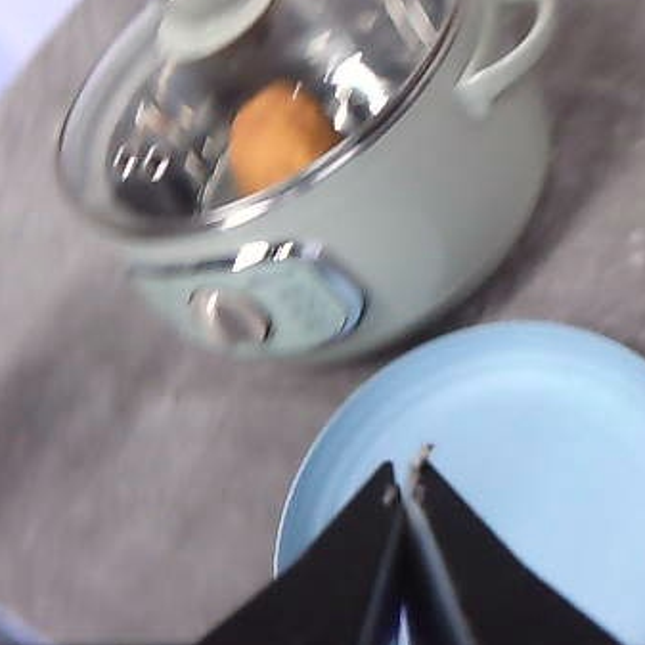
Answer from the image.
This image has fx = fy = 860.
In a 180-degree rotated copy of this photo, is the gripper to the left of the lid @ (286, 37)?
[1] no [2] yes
[2]
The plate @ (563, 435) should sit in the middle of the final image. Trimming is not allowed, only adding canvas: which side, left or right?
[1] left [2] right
[2]
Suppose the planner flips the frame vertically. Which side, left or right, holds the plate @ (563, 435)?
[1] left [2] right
[2]
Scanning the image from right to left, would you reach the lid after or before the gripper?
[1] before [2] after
[2]
